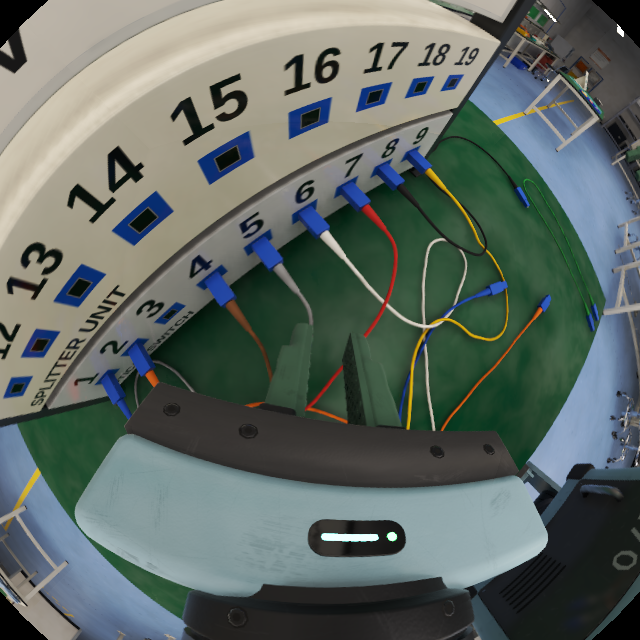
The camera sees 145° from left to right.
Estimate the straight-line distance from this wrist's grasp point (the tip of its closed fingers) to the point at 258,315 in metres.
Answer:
0.113

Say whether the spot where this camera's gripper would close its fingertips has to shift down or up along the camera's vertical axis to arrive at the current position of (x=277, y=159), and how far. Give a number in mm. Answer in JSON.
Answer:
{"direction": "up", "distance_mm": 95}

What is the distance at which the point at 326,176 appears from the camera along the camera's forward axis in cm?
15.7

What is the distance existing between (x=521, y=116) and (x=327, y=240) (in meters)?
3.314

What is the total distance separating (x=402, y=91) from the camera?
0.337 feet

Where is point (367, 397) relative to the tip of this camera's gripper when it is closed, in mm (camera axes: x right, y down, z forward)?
(14, 17, -56)

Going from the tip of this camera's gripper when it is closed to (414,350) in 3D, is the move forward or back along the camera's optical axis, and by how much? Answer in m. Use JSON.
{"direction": "forward", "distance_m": 0.088}

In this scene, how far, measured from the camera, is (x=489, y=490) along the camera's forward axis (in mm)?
44

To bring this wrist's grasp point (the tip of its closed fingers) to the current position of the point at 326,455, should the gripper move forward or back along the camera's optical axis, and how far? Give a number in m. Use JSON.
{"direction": "back", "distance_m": 0.099}

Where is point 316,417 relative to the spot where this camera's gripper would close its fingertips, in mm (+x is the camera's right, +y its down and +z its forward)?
(-8, 82, 85)

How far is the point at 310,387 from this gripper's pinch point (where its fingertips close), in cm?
10.3

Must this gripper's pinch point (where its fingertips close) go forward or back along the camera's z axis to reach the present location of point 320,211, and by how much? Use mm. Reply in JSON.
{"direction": "forward", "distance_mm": 55}

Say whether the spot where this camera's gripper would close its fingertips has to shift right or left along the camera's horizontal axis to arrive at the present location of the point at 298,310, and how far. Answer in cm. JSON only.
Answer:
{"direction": "left", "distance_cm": 2.6}

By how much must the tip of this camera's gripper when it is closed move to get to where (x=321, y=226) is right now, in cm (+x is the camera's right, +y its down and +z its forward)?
(-0.4, -8.4, 3.0)

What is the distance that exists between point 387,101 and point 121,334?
8.93 inches

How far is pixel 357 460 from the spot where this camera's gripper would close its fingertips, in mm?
101

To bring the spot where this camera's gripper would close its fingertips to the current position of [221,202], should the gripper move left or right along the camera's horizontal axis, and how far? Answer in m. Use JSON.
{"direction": "left", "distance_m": 0.055}

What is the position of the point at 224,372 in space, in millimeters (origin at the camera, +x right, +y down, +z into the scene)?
(-94, 52, 234)

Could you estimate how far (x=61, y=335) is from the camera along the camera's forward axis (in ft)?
0.272

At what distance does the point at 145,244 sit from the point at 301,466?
4.40 inches
